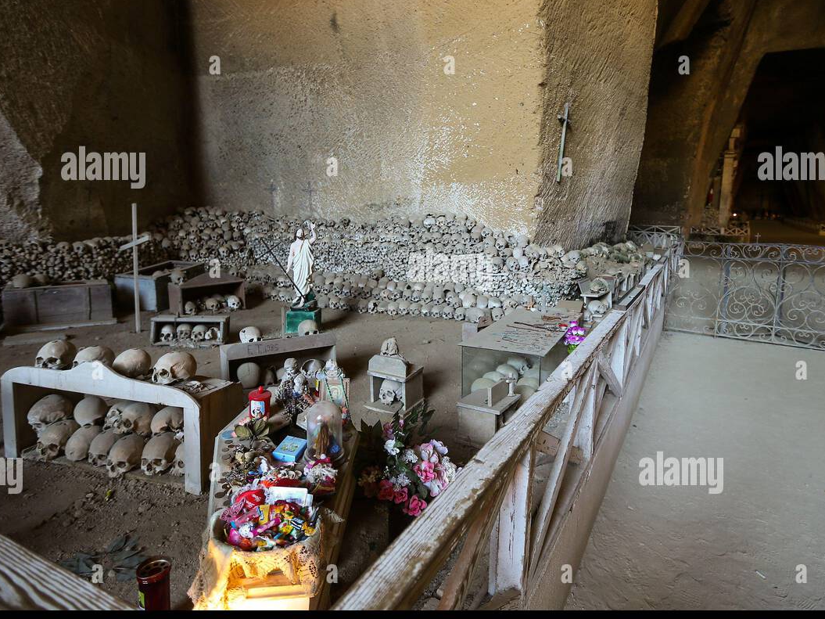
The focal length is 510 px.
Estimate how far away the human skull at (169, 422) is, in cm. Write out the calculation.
Edge pixels: (151, 420), (184, 420)
Actual size ~ 26.3 cm
Apparent size = 184 - 151 = 33 px
Depth = focal length * actual size / apparent size = 510 * 26.3 / 33 = 406.5 cm
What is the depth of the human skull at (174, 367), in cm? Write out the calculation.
Edge pixels: (152, 368), (197, 368)
Actual size ~ 34.0 cm
Apparent size = 197 - 152 = 45 px
Depth = focal length * actual size / apparent size = 510 * 34.0 / 45 = 385.3 cm
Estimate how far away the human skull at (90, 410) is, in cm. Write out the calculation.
Edge pixels: (73, 410), (107, 410)
Actual size ~ 28.2 cm
Apparent size = 107 - 73 = 34 px
Depth = focal length * actual size / apparent size = 510 * 28.2 / 34 = 423.0 cm
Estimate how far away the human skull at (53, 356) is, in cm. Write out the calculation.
Edge pixels: (36, 354), (76, 354)
Actual size ~ 32.6 cm
Apparent size = 76 - 36 = 40 px
Depth = focal length * actual size / apparent size = 510 * 32.6 / 40 = 415.6 cm
